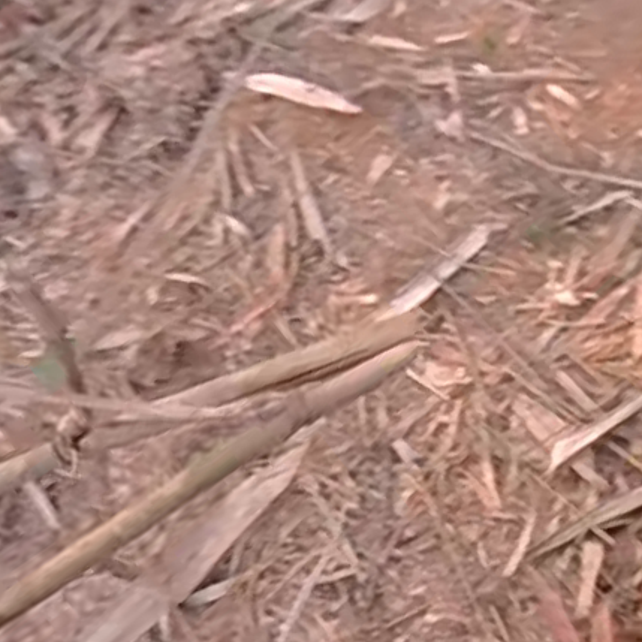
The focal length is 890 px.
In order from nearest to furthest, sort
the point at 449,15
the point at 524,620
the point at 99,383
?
the point at 524,620
the point at 99,383
the point at 449,15

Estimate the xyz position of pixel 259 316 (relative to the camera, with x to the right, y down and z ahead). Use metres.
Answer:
(-0.064, -0.004, 0.940)

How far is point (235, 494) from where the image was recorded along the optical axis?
0.84 metres

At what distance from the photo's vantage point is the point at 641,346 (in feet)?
2.73

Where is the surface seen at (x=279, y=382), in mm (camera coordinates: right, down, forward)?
(-29, 43, 615)

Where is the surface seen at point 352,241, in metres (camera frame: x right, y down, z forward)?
(0.034, -0.086, 0.972)

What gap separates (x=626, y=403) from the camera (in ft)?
2.65

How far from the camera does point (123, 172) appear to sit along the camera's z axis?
3.736ft

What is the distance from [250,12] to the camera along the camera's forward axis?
1198 mm

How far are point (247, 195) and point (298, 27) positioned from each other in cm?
29.1

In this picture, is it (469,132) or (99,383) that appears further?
(469,132)

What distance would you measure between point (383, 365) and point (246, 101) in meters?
0.64

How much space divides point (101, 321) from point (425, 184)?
0.39 meters

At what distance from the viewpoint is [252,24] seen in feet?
3.90

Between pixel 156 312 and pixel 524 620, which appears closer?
pixel 524 620

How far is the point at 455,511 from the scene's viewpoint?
2.620 ft

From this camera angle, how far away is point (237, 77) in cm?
116.7

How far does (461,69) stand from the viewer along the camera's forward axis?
1078 mm

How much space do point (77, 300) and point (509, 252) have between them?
0.49 m

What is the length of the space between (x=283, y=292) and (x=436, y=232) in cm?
17.5

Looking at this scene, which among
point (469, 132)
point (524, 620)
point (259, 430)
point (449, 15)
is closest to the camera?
point (259, 430)

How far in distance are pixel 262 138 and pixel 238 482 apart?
17.28 inches

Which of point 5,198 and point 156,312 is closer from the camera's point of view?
point 156,312
